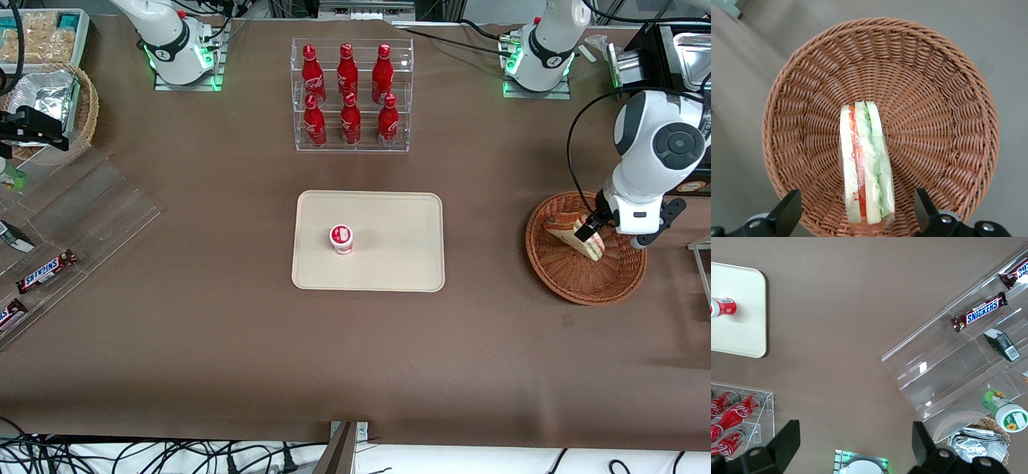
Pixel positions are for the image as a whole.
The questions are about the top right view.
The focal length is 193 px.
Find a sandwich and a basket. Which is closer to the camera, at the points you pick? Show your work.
Sandwich: at (865, 168), depth ≈ 19.5 cm
Basket: at (948, 98), depth ≈ 26.2 cm
Compare the depths: 19.5 < 26.2
Closer: sandwich
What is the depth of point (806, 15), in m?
0.303
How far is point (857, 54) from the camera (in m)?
0.269
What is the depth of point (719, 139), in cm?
32.5
